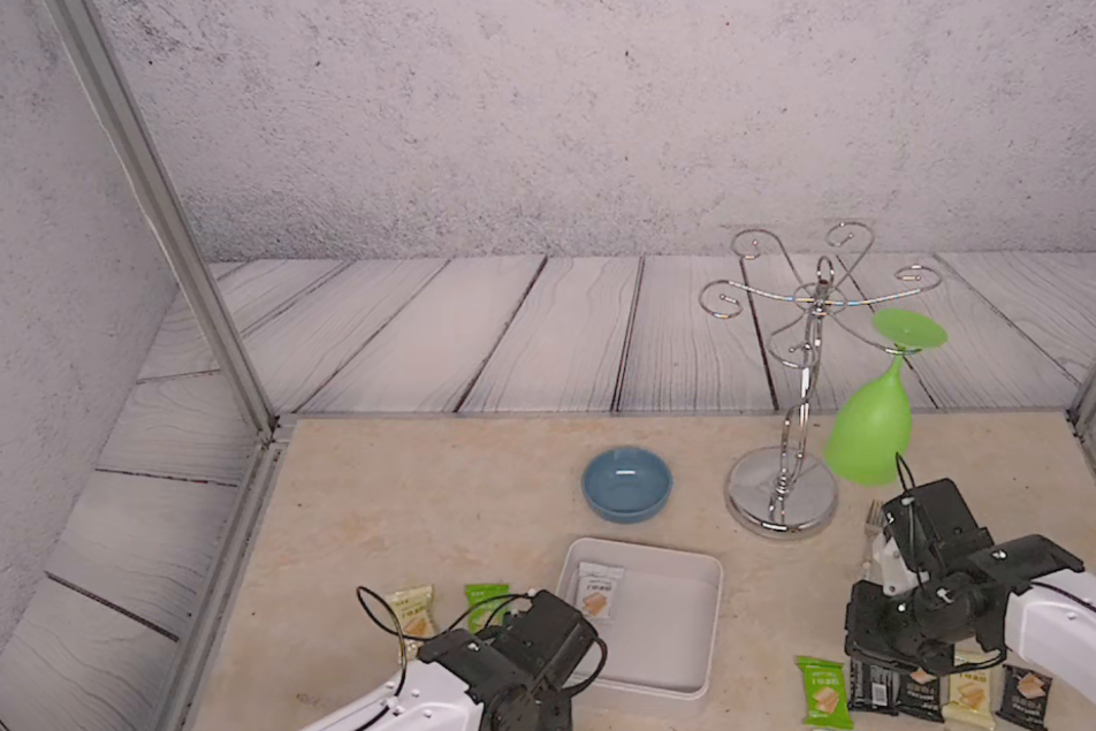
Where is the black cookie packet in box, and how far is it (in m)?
(1024, 694), 0.942 m
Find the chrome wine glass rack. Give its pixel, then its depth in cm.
(784, 492), 112.6 cm
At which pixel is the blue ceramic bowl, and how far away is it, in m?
(624, 486), 1.142 m
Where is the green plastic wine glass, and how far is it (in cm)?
(868, 428), 89.8 cm
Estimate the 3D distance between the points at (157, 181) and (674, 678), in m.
0.80
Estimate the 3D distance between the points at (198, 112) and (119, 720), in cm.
65.9
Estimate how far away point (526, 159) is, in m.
0.99
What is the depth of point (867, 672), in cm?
96.5
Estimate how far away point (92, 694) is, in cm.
88.3
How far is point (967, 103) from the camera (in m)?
0.94
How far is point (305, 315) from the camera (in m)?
1.14
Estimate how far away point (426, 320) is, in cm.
115.2
